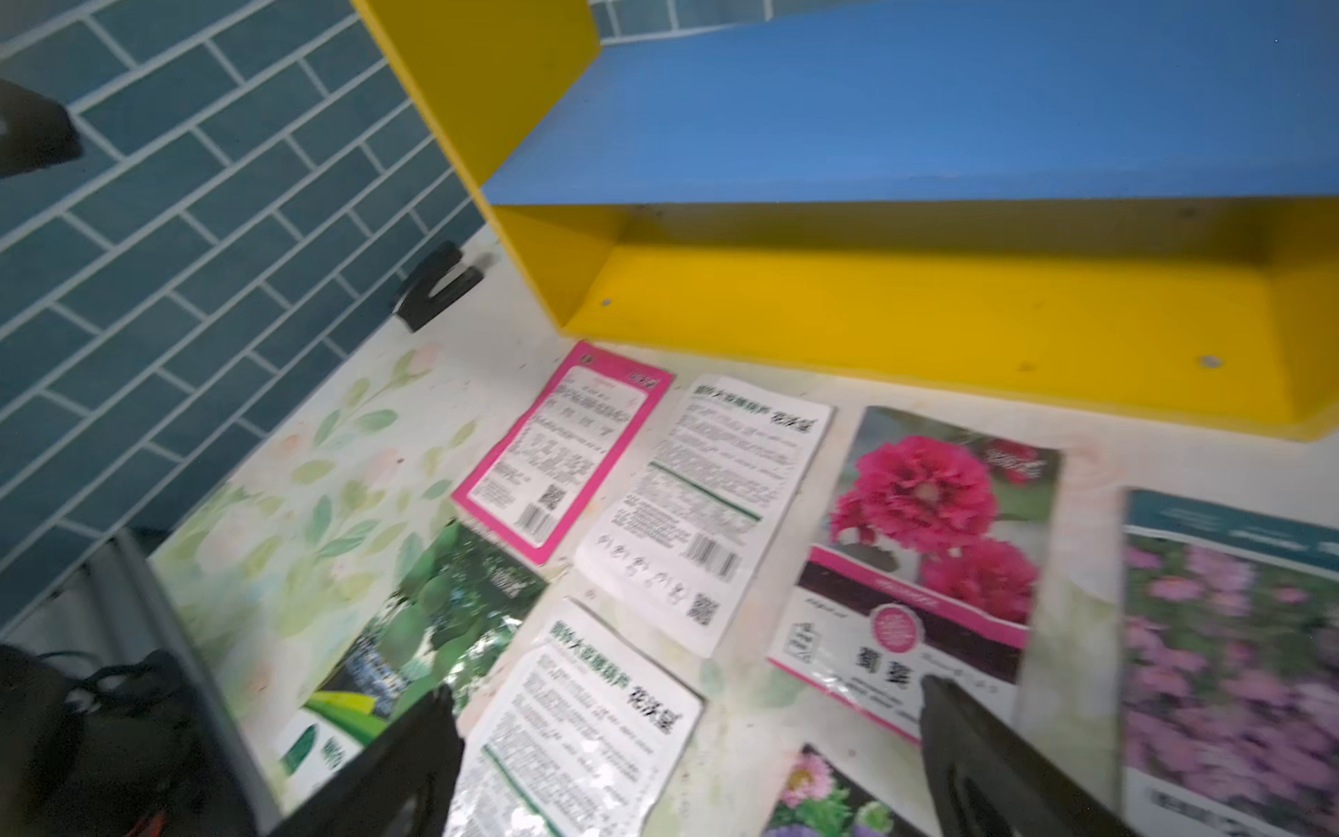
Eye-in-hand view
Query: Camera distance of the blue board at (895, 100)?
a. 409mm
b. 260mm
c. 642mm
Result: b. 260mm
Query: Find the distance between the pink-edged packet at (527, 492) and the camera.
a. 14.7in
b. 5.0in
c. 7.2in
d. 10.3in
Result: a. 14.7in
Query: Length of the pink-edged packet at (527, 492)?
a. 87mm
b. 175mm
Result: b. 175mm
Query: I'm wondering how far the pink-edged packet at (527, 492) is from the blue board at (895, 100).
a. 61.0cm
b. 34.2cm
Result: b. 34.2cm
